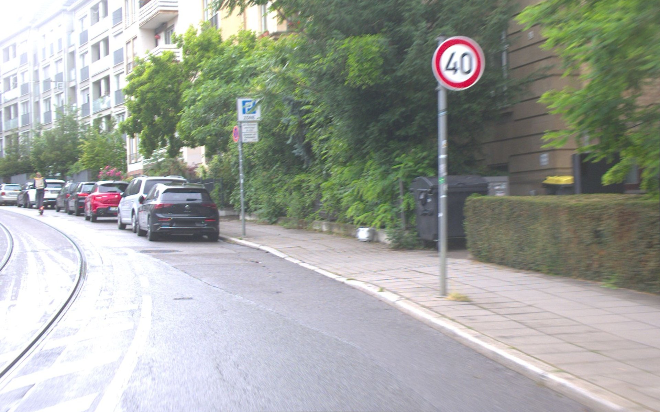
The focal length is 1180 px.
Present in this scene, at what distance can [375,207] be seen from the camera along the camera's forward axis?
25105 mm

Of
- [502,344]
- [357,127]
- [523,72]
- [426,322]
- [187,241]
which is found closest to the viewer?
[502,344]

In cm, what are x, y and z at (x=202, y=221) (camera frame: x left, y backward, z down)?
(309, -2919, 50)

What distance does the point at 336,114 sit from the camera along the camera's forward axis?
24.2 metres

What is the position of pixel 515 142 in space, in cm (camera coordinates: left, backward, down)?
(-427, -2673, -133)

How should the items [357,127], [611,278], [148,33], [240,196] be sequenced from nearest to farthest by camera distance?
[611,278], [357,127], [240,196], [148,33]

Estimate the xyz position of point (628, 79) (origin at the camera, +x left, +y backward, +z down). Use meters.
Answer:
(-3.43, -13.44, -1.38)

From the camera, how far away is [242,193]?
4284 centimetres

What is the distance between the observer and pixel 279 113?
89.8 ft

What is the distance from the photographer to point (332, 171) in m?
29.5

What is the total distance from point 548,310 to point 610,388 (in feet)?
15.7

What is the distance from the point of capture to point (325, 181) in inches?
1224

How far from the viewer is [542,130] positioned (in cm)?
2540

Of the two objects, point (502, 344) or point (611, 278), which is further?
point (611, 278)

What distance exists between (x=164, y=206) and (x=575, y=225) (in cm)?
1599

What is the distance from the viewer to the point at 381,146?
23850mm

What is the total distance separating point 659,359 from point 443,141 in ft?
48.6

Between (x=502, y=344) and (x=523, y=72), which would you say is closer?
(x=502, y=344)

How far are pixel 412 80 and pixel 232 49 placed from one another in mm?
21042

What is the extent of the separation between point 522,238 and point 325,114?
1380cm

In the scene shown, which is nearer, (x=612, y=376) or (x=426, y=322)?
(x=612, y=376)

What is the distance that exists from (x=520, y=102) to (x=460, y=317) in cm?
1141

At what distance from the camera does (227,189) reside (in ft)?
142
